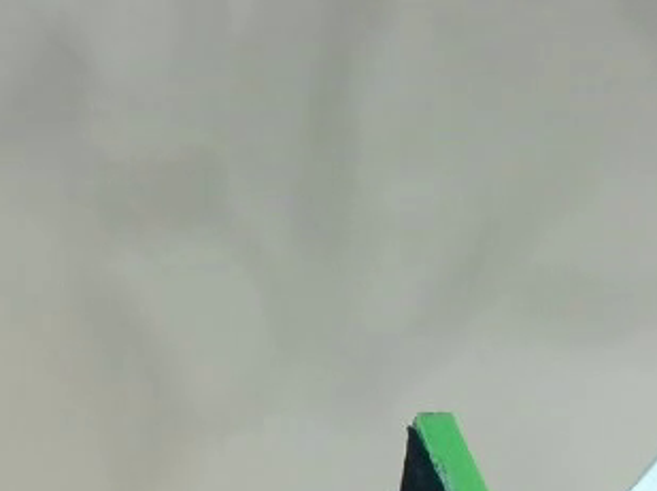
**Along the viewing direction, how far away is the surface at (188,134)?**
Looks like 28.9 cm.

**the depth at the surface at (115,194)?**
Looks like 28.3 cm.

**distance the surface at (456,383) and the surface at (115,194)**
Approximately 15.9 cm.

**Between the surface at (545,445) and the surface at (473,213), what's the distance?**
About 10.9 cm, straight-line.

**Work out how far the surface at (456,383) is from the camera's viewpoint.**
That's 31.9 cm.

